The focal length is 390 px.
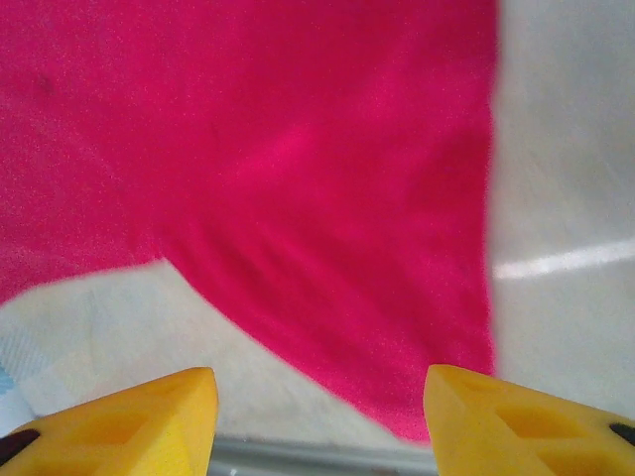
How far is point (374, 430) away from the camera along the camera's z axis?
22.4 centimetres

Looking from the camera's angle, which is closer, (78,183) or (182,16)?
(182,16)

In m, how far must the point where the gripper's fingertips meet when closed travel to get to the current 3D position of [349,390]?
0.135

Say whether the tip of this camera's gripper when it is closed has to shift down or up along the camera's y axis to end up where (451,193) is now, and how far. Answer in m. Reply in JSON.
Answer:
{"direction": "up", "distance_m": 0.052}

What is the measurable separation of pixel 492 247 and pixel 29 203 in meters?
0.351

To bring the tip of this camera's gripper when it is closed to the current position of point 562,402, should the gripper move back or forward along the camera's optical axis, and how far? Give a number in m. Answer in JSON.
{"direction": "back", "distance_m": 0.022}

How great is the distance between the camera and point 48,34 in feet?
0.748

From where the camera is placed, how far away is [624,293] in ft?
0.431

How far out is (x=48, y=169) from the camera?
11.24 inches

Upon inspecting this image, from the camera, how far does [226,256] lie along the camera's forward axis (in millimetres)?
222

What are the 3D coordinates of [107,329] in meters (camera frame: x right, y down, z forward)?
(-0.188, 0.083, 0.354)

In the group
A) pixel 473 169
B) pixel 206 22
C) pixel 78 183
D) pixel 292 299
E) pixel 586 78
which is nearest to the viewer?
pixel 586 78

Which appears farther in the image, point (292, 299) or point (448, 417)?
point (292, 299)

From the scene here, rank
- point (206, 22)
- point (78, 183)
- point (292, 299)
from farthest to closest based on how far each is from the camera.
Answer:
point (78, 183) > point (292, 299) > point (206, 22)

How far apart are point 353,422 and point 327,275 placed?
3.96 inches

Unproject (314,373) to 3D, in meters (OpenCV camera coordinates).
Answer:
(0.001, 0.078, 0.227)

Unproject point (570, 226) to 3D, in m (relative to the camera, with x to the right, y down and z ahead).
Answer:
(0.088, -0.004, 0.132)

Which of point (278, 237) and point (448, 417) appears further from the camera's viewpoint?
point (278, 237)

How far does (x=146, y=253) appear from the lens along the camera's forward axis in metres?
0.270

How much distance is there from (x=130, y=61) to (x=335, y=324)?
0.175 metres

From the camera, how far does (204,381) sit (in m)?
0.085

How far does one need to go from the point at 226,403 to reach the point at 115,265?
136 mm

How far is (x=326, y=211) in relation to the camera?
0.179 m

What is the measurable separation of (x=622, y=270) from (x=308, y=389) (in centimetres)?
17.4

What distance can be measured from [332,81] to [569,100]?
80 mm

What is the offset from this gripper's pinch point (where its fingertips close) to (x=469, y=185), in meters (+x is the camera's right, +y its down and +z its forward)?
(0.056, -0.055, 0.050)

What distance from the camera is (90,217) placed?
0.936 feet
